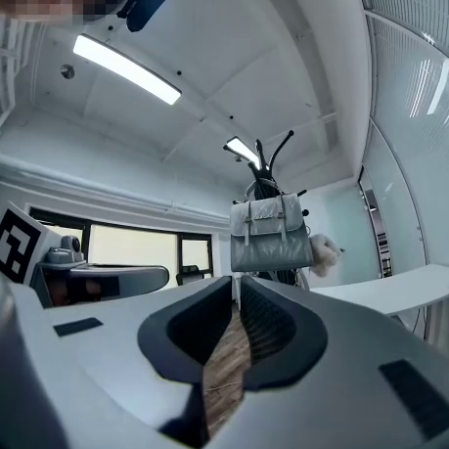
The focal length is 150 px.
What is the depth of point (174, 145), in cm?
246.1
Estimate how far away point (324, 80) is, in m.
1.597
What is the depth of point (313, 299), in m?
0.065
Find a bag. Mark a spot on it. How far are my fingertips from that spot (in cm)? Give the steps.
Where the fingertips would meet: at (226, 277), depth: about 10.7 cm
Bag: at (268, 230), depth: about 34.7 cm
Forward = object depth - fingertip depth = 34.7 - 10.7 = 24.0 cm
Right of the fingertips: about 8.7 cm
Down from the fingertips: about 0.1 cm
Total distance = sqrt(forward^2 + right^2 + down^2) = sqrt(24.0^2 + 8.7^2 + 0.1^2) = 25.5 cm
